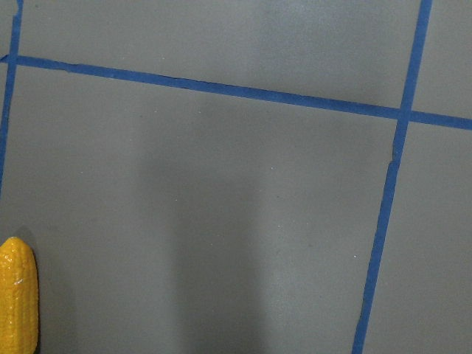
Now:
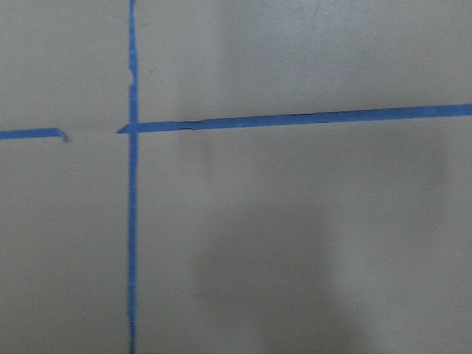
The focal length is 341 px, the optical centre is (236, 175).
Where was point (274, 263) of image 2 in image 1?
[122, 208]
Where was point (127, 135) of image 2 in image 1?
[7, 65]
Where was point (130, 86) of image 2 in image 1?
[14, 17]
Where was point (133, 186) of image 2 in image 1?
[5, 116]
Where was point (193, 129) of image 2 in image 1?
[68, 71]
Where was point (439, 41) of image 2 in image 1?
[297, 32]
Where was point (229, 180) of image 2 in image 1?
[94, 125]
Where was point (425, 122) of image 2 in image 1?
[270, 105]
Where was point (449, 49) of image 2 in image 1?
[304, 41]
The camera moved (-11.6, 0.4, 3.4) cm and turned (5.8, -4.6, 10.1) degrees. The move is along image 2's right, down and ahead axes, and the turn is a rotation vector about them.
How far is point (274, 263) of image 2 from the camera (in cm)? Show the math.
In image 1: (122, 208)
Lens distortion: small
With the camera's turn undone = (122, 208) rotated by (-5.8, 4.6, -10.1) degrees = (160, 259)
Parallax in x = 160 - 274 = -114 px
Pixels from centre = 160 - 236 = -76 px
Depth = (focal length * move right - pixels from centre * move ahead) / parallax = (341 * (-11.6) - (-76) * 3.4) / (-114) = (-3955.6 - (-258.4)) / (-114) = -3697.2 / (-114) = 32.4 cm
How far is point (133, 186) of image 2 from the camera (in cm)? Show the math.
In image 1: (5, 116)
Lens distortion: small
With the camera's turn undone = (5, 116) rotated by (-5.8, 4.6, -10.1) degrees = (41, 190)
Parallax in x = 41 - 133 = -92 px
Pixels from centre = 41 - 236 = -195 px
Depth = (focal length * move right - pixels from centre * move ahead) / parallax = (341 * (-11.6) - (-195) * 3.4) / (-92) = (-3955.6 - (-663)) / (-92) = -3292.6 / (-92) = 35.8 cm
